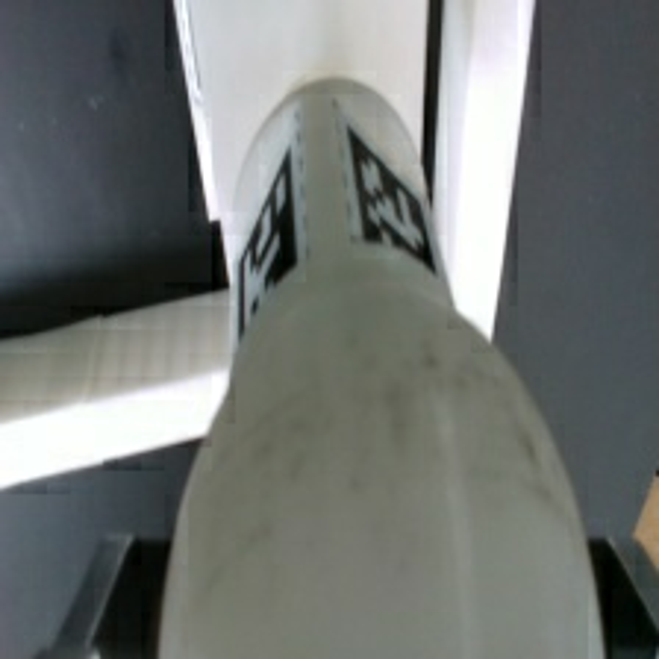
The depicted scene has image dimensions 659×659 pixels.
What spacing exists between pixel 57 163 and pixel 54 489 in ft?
0.38

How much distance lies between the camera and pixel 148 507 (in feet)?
0.86

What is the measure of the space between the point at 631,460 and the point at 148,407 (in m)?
0.29

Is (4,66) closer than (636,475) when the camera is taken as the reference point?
Yes

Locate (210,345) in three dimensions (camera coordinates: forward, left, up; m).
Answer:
(0.198, 0.053, -0.005)

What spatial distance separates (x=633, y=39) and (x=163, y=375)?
210mm

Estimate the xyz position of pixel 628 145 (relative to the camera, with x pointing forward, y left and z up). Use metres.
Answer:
(0.211, -0.133, 0.045)

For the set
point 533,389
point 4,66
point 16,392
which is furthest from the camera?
point 533,389

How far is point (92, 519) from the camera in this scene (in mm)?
259

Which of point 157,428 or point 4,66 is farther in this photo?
point 157,428

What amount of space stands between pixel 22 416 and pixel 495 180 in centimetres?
19.2

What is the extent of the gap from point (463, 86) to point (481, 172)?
2.0 centimetres

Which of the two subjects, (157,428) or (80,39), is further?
(157,428)

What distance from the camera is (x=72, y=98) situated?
0.566ft

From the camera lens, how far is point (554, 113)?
20.0cm

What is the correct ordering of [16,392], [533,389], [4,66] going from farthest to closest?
[533,389] > [16,392] > [4,66]

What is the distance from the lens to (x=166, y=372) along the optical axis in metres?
0.19

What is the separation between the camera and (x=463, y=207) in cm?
17.0

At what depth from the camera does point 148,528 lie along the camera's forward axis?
268mm

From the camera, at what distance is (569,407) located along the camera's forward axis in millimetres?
274

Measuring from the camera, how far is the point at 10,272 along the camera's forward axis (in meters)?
0.20

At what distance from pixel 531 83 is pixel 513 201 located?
0.03 metres

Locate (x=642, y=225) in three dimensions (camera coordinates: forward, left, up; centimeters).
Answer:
(23.0, -15.2, 2.7)
